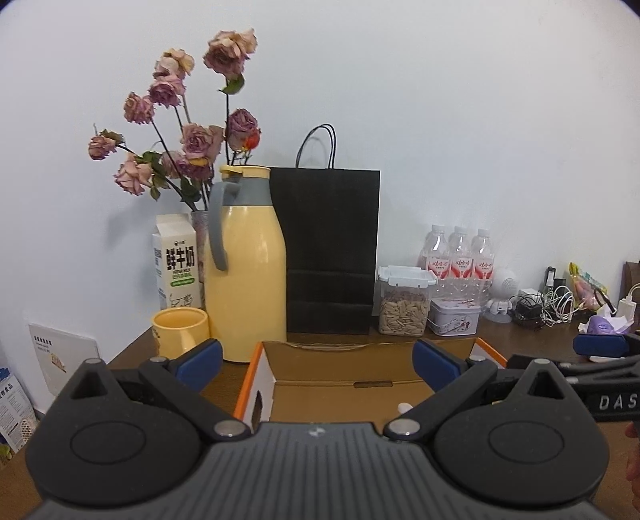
Can you tell me which is farther away, pixel (411, 388) or pixel (244, 399)?
Options: pixel (244, 399) | pixel (411, 388)
pixel (411, 388)
Depth reading at pixel (383, 340)?
Options: 37.4 inches | 22.7 inches
22.7 inches
Quick one: depth of pixel (223, 476)?
Options: 0.8 inches | 1.2 inches | 1.7 inches
1.7 inches
Estimate the camera's range to pixel (523, 318).
Options: 116.0 inches | 25.4 inches | 247.8 inches | 54.3 inches
25.4 inches
Along the viewing direction, how far away is pixel (125, 54)?
Options: 34.9 inches | 22.5 inches
22.5 inches
